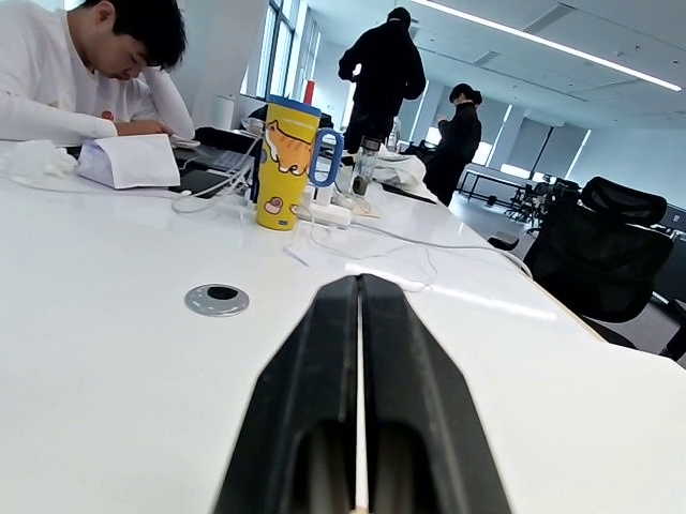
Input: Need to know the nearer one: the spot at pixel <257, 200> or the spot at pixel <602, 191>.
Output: spot at pixel <257, 200>
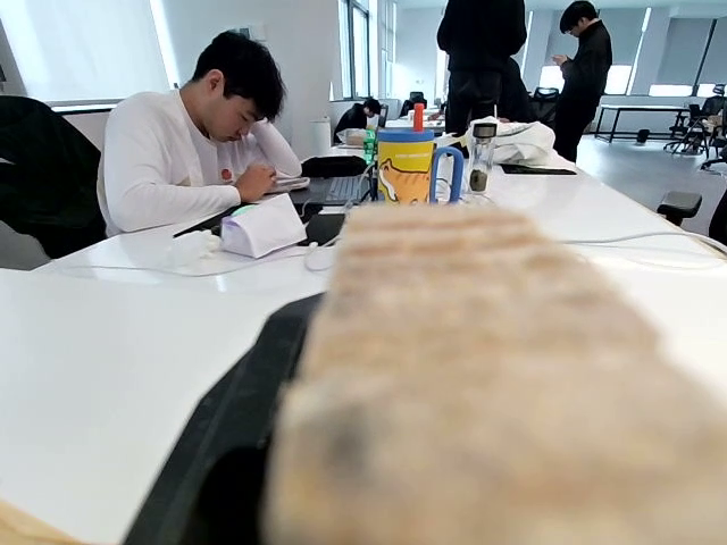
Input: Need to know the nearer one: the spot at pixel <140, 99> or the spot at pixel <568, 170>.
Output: spot at pixel <140, 99>
